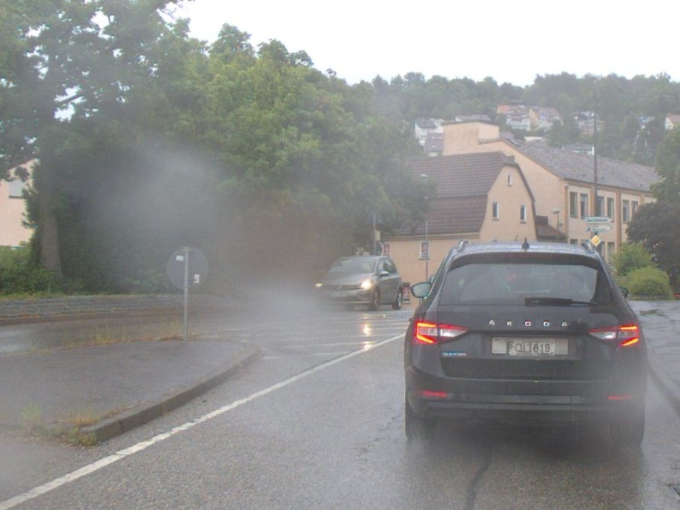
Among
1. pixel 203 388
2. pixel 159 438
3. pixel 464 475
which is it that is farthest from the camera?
pixel 203 388

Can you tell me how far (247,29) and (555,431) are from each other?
154 ft

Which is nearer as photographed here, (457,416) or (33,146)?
(457,416)

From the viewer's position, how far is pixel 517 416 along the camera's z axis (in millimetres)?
7735

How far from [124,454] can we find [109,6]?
20.3m

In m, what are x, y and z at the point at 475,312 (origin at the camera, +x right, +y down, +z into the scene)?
(0.88, 0.36, 7.75)

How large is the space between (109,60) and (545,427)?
22257 millimetres

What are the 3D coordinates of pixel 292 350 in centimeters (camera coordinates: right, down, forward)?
(-64, 123, 1633)

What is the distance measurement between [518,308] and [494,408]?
64cm

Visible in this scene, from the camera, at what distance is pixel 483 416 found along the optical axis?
7.74m

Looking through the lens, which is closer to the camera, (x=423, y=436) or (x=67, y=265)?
(x=423, y=436)

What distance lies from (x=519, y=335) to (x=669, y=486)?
1.31m

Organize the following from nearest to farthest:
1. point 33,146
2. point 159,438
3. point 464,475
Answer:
point 464,475 < point 159,438 < point 33,146

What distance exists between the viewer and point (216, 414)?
10.2 meters

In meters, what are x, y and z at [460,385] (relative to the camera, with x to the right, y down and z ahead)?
(0.78, 0.81, 7.71)

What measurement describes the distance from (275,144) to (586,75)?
2817cm

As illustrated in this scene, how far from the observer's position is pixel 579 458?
7.80 meters

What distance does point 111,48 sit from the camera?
93.0ft

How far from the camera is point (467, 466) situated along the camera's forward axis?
305 inches

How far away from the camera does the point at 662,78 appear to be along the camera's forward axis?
1676 centimetres

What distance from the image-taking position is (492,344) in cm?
769

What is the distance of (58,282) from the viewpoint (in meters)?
29.2

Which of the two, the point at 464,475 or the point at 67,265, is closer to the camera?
the point at 464,475
